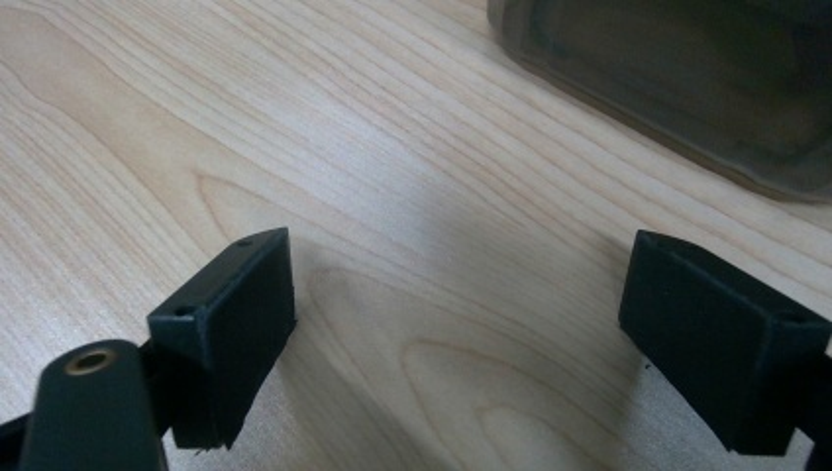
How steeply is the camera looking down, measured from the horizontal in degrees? 62
